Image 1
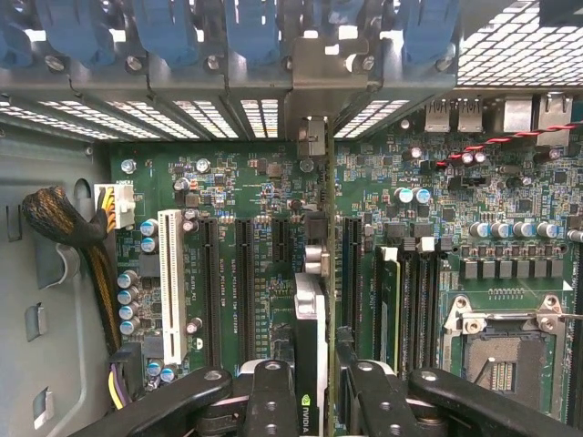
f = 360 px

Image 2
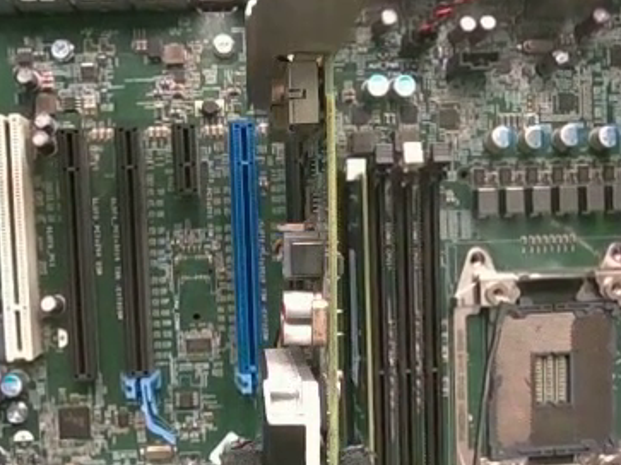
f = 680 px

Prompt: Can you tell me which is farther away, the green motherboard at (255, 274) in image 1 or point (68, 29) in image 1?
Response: The green motherboard at (255, 274) in image 1

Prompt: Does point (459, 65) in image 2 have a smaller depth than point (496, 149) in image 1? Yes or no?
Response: No

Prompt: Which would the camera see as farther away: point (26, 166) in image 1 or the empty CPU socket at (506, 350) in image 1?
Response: The empty CPU socket at (506, 350) in image 1

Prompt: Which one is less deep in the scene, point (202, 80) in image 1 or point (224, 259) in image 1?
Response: Point (202, 80) in image 1

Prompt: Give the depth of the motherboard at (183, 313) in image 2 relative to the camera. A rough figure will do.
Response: 0.25 meters

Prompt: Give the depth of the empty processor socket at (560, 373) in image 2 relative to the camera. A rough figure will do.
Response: 0.27 meters

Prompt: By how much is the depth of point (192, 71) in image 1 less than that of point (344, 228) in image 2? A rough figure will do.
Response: 0.16 meters

